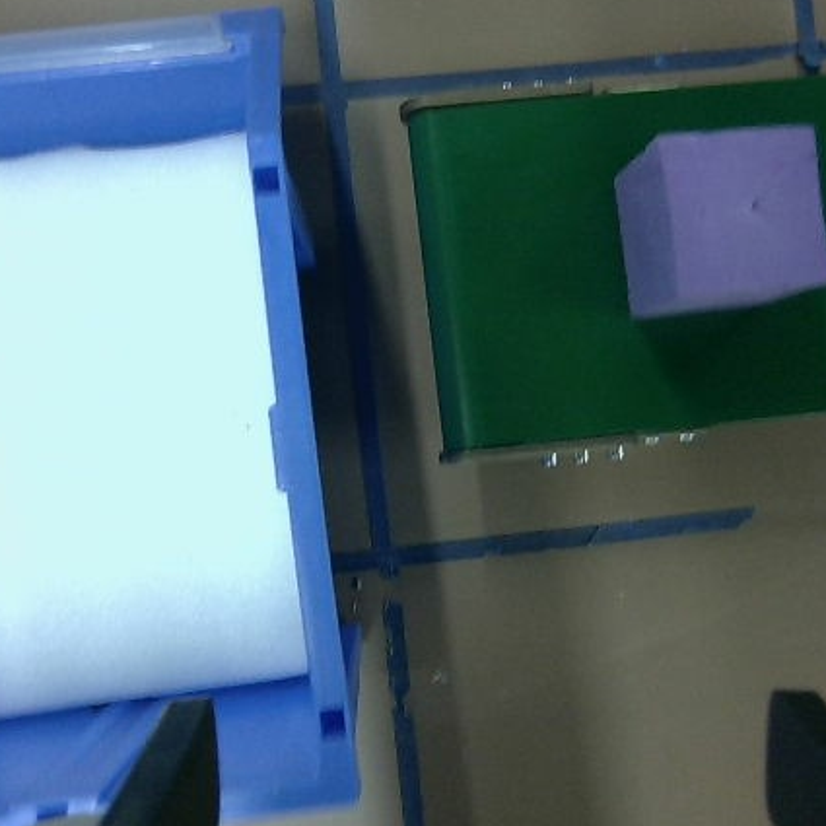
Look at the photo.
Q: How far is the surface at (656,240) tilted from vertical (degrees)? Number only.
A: 11
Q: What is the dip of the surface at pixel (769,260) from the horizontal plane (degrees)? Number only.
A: 2
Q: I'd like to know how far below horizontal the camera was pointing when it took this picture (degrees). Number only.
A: 89
